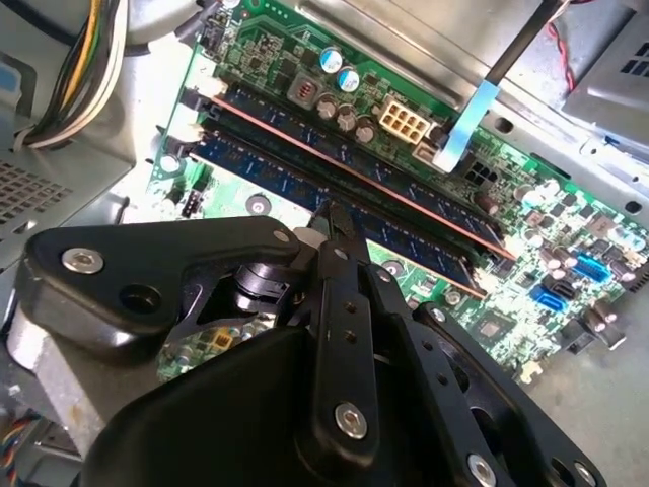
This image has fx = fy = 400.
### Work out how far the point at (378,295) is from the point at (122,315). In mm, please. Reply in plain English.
As the crow flies, the point at (378,295) to the point at (122,315) is 67 millimeters.

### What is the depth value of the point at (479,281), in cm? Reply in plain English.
From the lens, the point at (479,281) is about 18.9 centimeters away.

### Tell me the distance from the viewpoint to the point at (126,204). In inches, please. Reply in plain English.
The depth of the point at (126,204) is 7.7 inches.

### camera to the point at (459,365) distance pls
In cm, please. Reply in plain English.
The point at (459,365) appears at a camera distance of 10.5 centimeters.

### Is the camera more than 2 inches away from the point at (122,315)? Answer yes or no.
Yes

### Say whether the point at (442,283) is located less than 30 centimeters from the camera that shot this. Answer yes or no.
Yes

